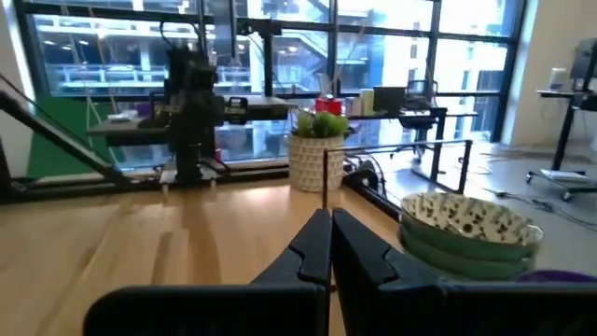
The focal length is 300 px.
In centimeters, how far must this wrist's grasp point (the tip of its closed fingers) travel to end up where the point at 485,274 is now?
20.4

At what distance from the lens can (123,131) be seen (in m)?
1.116

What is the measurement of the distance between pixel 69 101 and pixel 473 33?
4805mm

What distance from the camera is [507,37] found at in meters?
4.242

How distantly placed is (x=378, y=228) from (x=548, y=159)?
476.1 centimetres

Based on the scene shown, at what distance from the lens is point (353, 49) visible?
3715 mm

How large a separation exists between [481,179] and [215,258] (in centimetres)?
358.0

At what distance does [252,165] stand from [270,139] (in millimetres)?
2640

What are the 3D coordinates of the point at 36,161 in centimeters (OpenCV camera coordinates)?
(-224.1, -6.9, 250.4)

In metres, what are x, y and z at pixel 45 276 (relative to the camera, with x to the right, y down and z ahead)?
(-0.341, 0.142, 0.393)

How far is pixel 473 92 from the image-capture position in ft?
14.178

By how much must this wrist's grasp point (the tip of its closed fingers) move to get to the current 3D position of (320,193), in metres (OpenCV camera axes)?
(0.028, 0.038, 0.592)

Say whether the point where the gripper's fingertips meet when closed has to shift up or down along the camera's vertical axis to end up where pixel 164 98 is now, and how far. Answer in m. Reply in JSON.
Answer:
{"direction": "up", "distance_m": 0.146}

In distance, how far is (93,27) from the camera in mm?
2842

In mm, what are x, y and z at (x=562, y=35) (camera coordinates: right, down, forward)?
(3530, -1834, 4090)

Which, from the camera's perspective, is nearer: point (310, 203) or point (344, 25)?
point (310, 203)

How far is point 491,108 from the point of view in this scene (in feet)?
14.702

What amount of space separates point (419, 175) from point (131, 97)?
10.724 feet

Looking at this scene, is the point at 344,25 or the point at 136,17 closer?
the point at 136,17

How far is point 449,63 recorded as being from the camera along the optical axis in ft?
13.444

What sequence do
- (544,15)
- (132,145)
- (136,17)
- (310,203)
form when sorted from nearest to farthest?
1. (310,203)
2. (132,145)
3. (136,17)
4. (544,15)

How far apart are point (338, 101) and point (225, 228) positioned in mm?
2019

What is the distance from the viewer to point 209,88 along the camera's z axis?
58.5 centimetres

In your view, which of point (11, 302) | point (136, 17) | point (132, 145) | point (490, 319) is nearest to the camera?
point (490, 319)

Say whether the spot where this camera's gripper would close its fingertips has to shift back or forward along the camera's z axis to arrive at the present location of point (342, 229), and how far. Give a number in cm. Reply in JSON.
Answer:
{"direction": "back", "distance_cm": 2.4}

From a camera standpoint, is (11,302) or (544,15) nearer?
(11,302)

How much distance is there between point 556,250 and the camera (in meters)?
2.026
